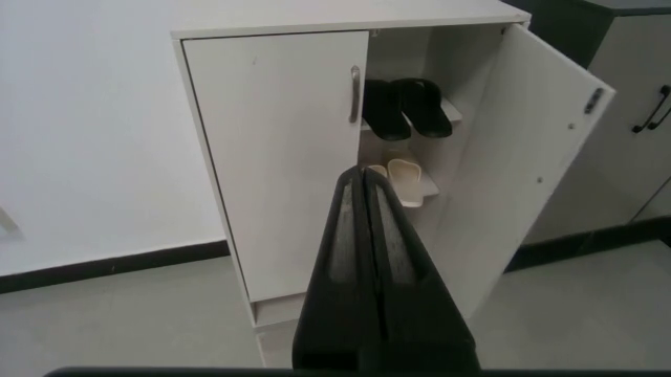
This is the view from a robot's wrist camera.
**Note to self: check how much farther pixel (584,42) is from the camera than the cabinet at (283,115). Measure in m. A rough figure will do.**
Around 0.08 m.

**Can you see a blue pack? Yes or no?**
No.

